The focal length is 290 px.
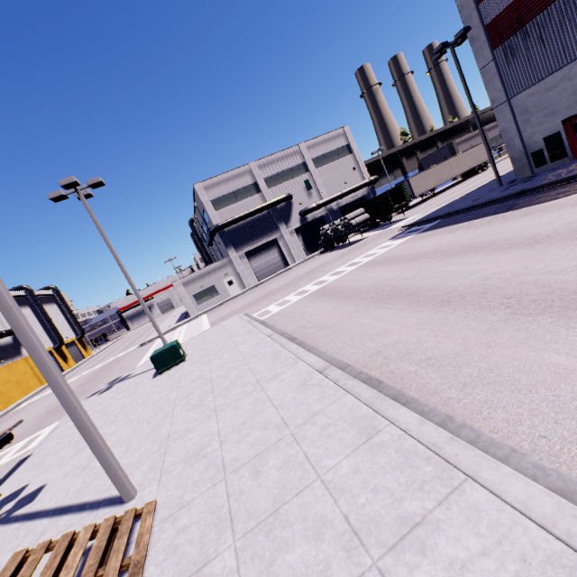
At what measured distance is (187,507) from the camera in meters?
4.43

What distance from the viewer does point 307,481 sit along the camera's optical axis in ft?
12.6

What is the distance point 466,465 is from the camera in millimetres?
3045

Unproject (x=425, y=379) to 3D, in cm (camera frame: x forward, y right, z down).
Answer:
(511, 243, 160)

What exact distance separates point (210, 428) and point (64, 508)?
3.44 metres

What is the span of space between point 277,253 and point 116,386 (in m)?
27.9

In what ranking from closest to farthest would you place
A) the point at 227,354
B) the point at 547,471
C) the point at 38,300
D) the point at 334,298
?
the point at 547,471, the point at 227,354, the point at 334,298, the point at 38,300

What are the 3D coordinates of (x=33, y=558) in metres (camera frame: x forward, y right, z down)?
(4.08, -3.60, 3.82)

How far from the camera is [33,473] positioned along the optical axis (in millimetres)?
9062

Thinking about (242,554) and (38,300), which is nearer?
(242,554)

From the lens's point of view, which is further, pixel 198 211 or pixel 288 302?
pixel 198 211

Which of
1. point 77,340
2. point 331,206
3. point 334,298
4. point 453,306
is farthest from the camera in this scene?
point 77,340

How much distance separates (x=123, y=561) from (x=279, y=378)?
4206mm

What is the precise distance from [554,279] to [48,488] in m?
13.3

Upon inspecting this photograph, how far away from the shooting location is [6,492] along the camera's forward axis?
8594 millimetres

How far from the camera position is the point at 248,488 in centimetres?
422

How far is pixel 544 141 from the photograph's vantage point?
17297 millimetres

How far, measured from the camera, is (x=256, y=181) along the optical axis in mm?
39656

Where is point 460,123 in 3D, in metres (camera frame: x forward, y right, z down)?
(63.25, 37.65, -36.07)

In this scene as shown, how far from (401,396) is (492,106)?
22506mm

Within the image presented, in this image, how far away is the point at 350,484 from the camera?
3.50 m

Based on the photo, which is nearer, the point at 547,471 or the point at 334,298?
the point at 547,471

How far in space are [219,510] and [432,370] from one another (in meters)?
4.11
